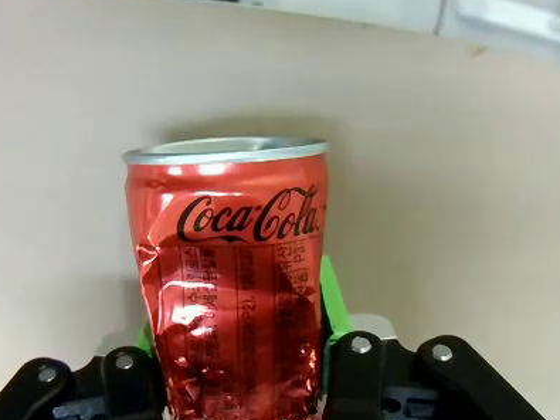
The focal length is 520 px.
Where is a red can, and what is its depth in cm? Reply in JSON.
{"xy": [224, 210], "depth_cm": 10.4}
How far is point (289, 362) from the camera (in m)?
0.112
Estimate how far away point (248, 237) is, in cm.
10.4
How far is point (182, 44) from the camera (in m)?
0.146
